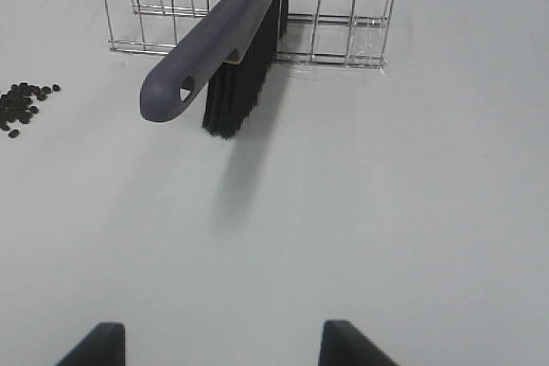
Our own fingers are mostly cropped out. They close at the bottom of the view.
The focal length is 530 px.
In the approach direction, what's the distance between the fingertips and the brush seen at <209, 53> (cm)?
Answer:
approx. 27.3 cm
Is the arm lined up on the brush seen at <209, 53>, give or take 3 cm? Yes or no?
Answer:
no
